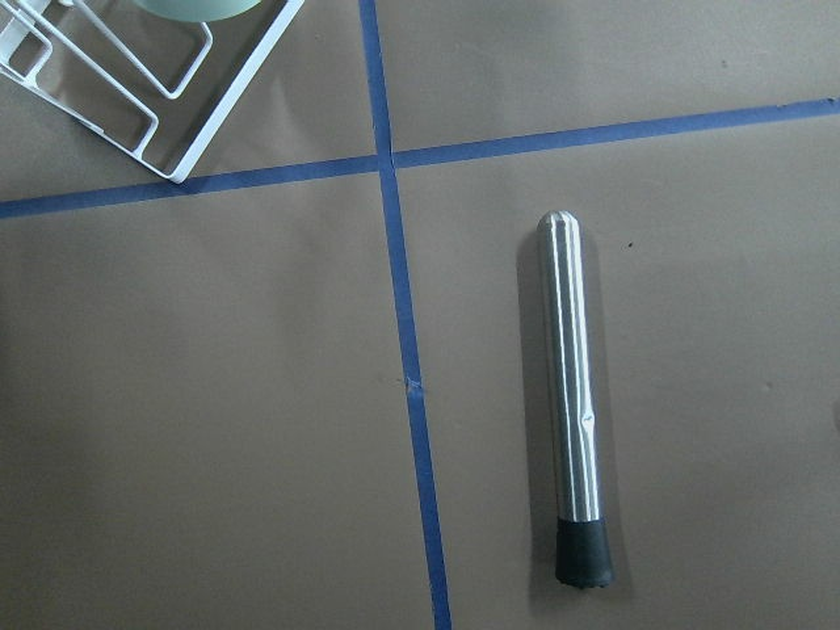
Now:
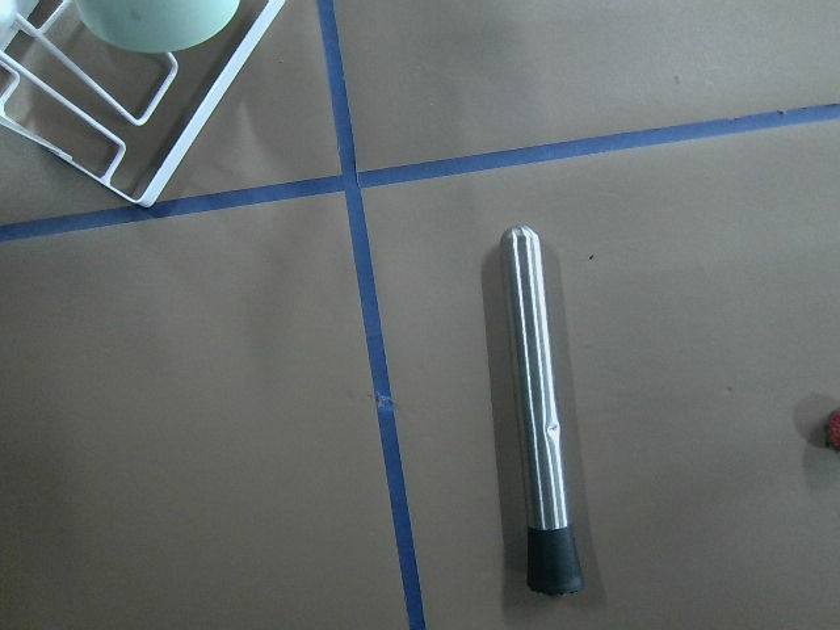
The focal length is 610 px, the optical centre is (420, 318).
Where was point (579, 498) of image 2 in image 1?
[611, 490]
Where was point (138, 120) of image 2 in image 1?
[171, 93]
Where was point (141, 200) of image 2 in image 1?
[172, 175]
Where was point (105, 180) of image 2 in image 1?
[137, 154]
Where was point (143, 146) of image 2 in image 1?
[176, 120]
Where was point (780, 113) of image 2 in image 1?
[830, 101]
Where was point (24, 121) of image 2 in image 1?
[55, 92]
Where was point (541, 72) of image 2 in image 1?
[584, 53]
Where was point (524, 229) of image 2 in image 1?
[563, 213]
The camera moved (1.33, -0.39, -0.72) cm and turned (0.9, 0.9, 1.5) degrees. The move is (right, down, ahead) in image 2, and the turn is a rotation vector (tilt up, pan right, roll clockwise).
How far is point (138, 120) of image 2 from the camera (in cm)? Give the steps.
In image 1: (171, 93)
Lens distortion: small
Without the rotation = (171, 93) rotated by (-0.9, -0.9, -1.5) degrees = (155, 109)
Shift in x = 155 - 138 = 17 px
Pixels from centre = 155 - 420 = -265 px
Depth = (focal length * move right - pixels from centre * move ahead) / shift = (610 * 1.33 - (-265) * (-0.72)) / 17 = (811.3 - 190.8) / 17 = 620.5 / 17 = 36.5 cm
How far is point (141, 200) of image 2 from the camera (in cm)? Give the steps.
In image 1: (172, 175)
Lens distortion: small
Without the rotation = (172, 175) rotated by (-0.9, -0.9, -1.5) degrees = (158, 191)
Shift in x = 158 - 141 = 17 px
Pixels from centre = 158 - 420 = -262 px
Depth = (focal length * move right - pixels from centre * move ahead) / shift = (610 * 1.33 - (-262) * (-0.72)) / 17 = (811.3 - 188.64) / 17 = 622.66 / 17 = 36.6 cm
